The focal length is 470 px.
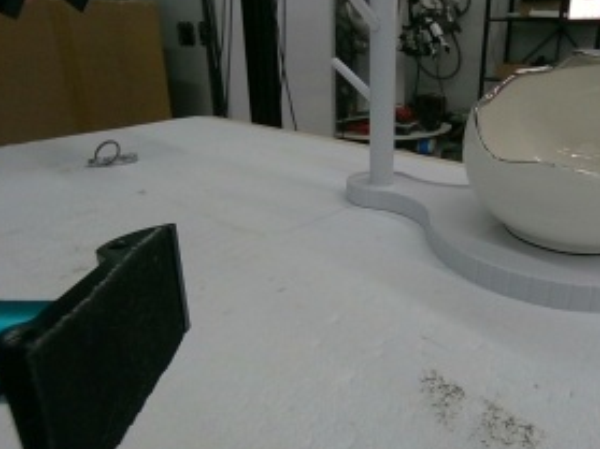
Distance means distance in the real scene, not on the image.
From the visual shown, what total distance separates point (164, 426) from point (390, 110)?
0.271m

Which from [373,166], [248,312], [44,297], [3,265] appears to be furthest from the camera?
[373,166]

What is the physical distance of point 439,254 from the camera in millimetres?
281

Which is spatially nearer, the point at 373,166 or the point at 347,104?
the point at 373,166

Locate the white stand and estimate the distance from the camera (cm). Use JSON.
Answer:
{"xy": [381, 78], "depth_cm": 34.7}

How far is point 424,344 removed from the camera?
0.207 meters

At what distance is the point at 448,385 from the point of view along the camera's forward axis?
182mm

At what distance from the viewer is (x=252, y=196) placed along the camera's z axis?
409mm

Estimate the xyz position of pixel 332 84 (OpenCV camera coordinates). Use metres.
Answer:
(0.198, -0.832, 2.774)

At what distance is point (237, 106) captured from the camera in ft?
6.523

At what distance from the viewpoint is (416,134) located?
317.0 cm

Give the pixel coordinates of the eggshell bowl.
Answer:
[592,160]

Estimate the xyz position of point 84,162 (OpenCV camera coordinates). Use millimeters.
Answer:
(-232, -68, 539)

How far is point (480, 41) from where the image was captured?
3.040 meters

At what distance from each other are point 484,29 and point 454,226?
124.56 inches

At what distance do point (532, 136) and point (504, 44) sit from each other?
3.146 metres

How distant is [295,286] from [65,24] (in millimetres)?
2162

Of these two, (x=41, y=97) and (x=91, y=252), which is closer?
(x=91, y=252)

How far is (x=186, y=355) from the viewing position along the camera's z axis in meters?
0.215
